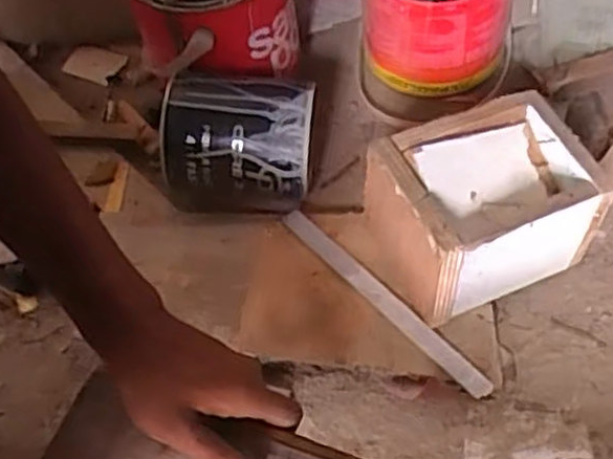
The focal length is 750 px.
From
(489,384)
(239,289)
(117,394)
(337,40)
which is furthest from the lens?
(337,40)

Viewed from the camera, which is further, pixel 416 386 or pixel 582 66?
pixel 582 66

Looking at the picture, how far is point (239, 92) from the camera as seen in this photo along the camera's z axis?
2.150ft

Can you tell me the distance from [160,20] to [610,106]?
0.441 metres

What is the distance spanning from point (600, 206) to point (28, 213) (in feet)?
1.366

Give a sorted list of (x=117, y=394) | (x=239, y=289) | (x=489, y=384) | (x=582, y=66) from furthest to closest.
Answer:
(x=582, y=66) > (x=239, y=289) > (x=489, y=384) > (x=117, y=394)

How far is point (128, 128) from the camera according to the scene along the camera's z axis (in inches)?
30.39

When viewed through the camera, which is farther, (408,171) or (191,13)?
(191,13)

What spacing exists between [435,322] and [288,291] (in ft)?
0.419

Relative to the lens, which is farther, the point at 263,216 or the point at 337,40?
the point at 337,40

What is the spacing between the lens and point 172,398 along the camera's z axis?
0.460 meters

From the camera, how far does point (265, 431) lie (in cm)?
47.7

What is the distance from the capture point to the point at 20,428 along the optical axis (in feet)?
2.039

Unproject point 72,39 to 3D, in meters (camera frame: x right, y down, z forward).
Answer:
(-0.256, -0.209, 0.851)

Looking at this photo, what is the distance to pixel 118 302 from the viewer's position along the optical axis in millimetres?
466

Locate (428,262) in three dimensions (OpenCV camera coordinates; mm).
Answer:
(91, 25, 561)

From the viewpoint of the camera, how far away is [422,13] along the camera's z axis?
2.222ft

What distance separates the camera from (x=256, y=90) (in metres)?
0.656

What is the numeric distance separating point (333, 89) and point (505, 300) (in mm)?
292

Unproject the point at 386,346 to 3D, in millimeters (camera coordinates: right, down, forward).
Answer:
(66, 96, 615)

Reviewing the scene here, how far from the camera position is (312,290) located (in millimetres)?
646

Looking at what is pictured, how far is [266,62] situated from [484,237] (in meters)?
0.293

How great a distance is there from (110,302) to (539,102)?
38.9 centimetres
